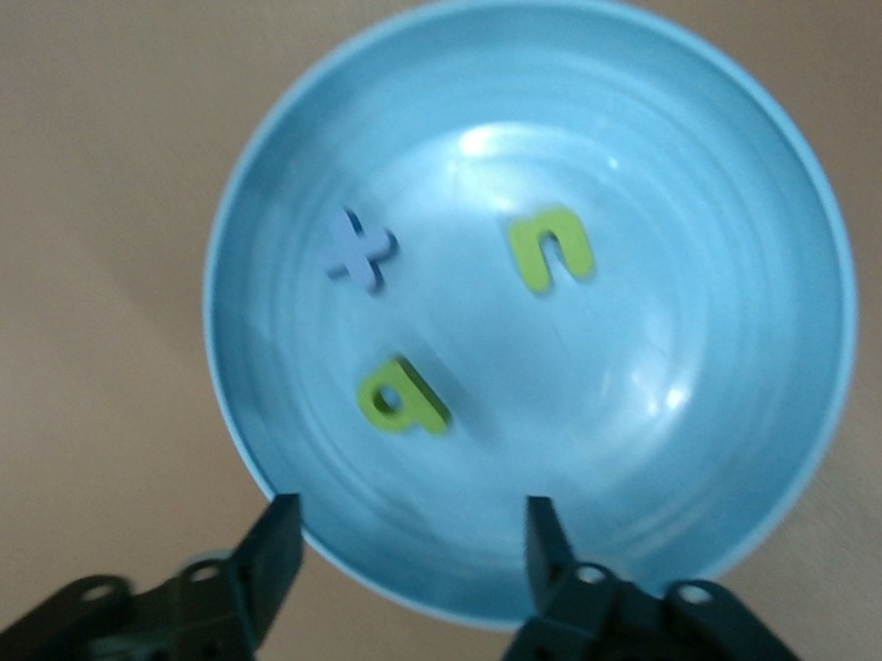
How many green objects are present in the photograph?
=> Two green objects
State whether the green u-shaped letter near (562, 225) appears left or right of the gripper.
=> right
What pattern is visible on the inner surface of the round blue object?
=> Its inner surface shows faint concentric rings.
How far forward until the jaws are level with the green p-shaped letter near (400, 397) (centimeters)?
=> 3.8
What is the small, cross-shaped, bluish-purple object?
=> A letter x
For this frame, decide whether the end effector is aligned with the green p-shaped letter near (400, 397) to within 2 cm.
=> No
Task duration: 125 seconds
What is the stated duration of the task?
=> The stated duration of the task is 125 seconds.
